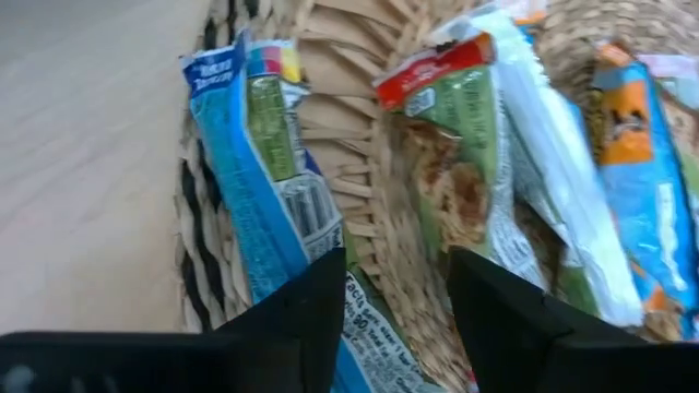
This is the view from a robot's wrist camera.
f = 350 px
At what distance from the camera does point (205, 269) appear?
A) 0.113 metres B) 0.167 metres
A
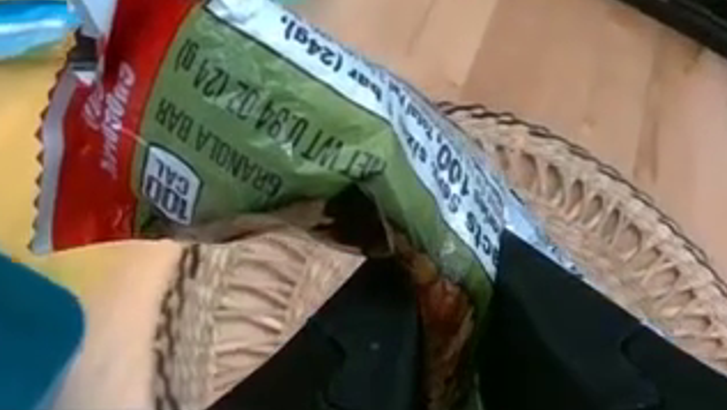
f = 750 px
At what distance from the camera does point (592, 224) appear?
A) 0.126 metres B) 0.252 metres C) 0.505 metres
C
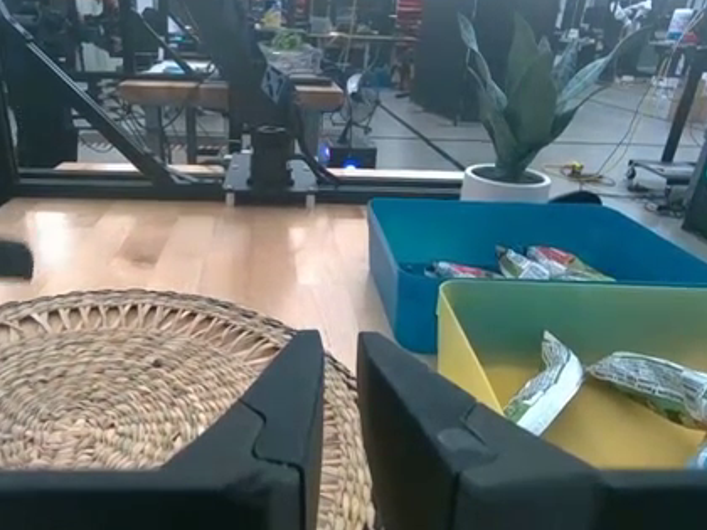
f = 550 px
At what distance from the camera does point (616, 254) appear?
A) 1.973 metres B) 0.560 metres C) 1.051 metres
B
